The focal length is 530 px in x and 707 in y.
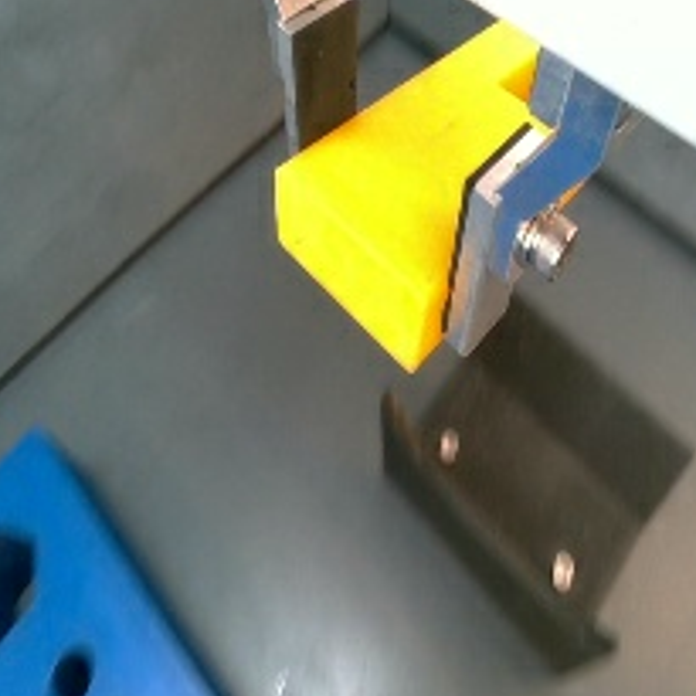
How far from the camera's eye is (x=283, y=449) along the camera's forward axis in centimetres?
31.8

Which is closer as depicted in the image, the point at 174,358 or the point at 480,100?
the point at 480,100

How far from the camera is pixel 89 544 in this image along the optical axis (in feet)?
0.83

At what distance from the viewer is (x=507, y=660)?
0.27 meters

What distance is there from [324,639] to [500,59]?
0.22 m

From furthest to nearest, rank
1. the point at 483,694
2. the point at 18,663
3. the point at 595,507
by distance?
the point at 595,507 > the point at 483,694 > the point at 18,663

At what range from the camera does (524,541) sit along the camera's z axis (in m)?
0.28

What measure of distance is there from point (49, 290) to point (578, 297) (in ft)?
1.14

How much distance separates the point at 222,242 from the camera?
1.251ft

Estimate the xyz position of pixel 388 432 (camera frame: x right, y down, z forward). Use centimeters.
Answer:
(2.0, 3.1, 26.0)

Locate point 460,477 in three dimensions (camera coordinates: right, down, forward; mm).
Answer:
(63, 54, 297)

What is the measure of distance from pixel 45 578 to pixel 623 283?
0.35 metres

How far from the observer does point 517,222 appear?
0.353ft

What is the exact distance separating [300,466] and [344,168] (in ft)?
0.63

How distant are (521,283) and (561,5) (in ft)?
0.96

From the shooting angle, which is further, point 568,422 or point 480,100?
point 568,422

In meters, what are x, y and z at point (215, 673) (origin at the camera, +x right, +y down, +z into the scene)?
(-0.068, 0.126, 0.275)

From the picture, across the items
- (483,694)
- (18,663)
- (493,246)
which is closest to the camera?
(493,246)

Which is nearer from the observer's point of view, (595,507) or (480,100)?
(480,100)

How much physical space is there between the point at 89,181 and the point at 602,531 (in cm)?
35.4

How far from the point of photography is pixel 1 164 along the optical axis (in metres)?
0.33

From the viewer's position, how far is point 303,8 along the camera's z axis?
138 mm

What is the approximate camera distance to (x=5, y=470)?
273 mm
